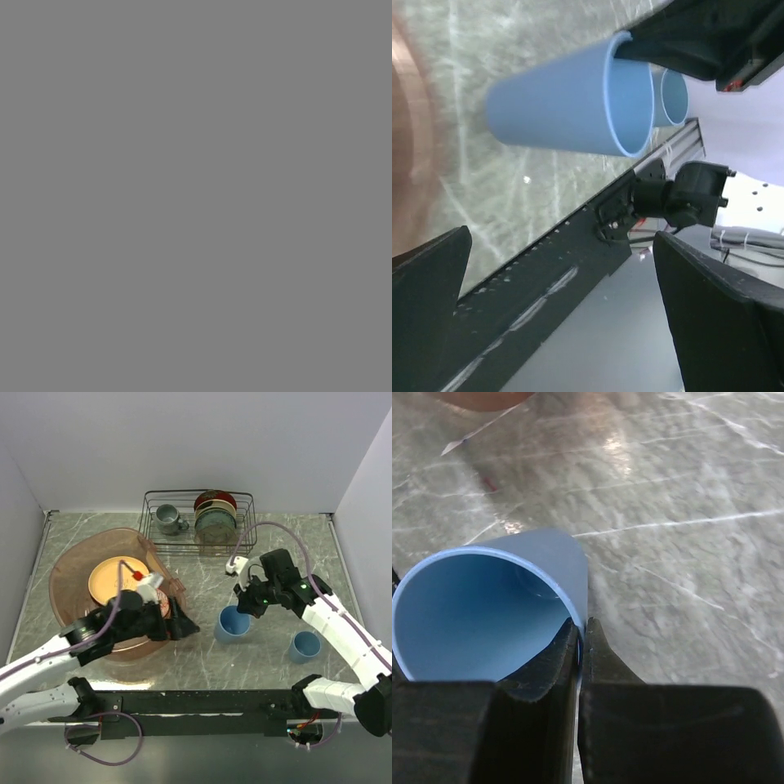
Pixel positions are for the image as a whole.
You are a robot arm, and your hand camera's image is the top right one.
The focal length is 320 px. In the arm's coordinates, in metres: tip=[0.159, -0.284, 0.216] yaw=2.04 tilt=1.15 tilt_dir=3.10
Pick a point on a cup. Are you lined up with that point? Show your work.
Cup: pixel (558, 106)
Going straight down, the gripper lands at: (402, 221)
Gap right in the picture: about 0.049 m
Gap up in the picture: about 0.085 m
Picture right, in the arm's axes = (cos(yaw), sin(yaw)) = (cos(2.04), sin(2.04)) = (-0.452, 0.892)
Picture up, in the arm's axes = (-sin(yaw), cos(yaw)) = (-0.892, -0.452)
Move = gap right * picture right + gap up * picture up = 0.049 * (-0.452, 0.892) + 0.085 * (-0.892, -0.452) = (-0.098, 0.005) m
Target = tip + move = (0.159, -0.284) + (-0.098, 0.005) = (0.061, -0.279) m
Length of the move = sqrt((-0.098)^2 + 0.005^2) = 0.098 m
Lined up (within 0.02 m)? 0.098 >= 0.02, so no
